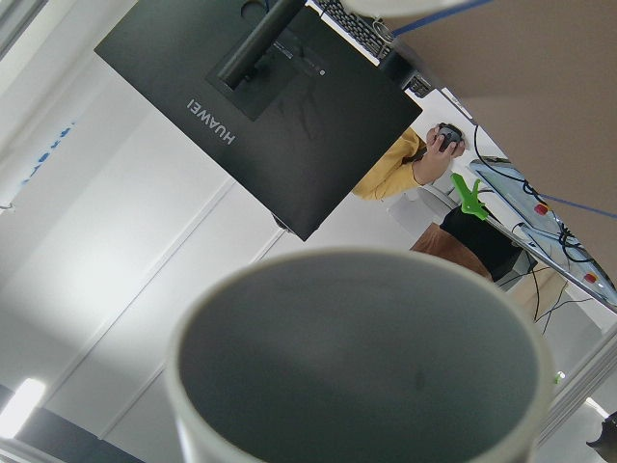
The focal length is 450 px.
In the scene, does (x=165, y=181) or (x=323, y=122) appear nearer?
(x=323, y=122)

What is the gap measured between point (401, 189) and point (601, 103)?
121.4cm

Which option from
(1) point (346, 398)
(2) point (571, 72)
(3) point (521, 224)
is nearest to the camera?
(1) point (346, 398)

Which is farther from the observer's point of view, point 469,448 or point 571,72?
point 571,72

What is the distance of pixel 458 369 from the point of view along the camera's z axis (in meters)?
0.126

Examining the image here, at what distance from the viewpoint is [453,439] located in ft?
0.418

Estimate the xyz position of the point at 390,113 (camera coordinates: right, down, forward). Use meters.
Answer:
(0.143, -0.206, 0.787)

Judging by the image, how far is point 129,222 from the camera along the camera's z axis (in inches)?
101.39

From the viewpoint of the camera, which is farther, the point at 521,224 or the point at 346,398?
the point at 521,224

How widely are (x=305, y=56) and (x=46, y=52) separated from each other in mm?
1646

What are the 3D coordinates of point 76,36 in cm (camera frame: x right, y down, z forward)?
(-100.2, -83.3, 191.0)

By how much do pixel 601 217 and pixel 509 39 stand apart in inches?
14.63

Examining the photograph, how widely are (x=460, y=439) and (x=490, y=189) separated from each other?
1332 millimetres

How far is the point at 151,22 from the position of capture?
81.8 centimetres

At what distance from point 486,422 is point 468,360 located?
1.6 cm

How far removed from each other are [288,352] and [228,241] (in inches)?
102.26

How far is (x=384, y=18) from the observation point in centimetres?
66.5

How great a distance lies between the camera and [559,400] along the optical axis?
0.933 meters

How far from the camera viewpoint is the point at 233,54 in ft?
2.638

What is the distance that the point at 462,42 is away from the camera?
573mm

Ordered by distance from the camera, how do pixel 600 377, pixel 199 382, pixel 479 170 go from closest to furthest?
1. pixel 199 382
2. pixel 600 377
3. pixel 479 170

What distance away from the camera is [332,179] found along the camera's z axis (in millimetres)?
785

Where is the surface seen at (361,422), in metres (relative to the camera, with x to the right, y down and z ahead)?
(0.017, 0.063, 0.145)
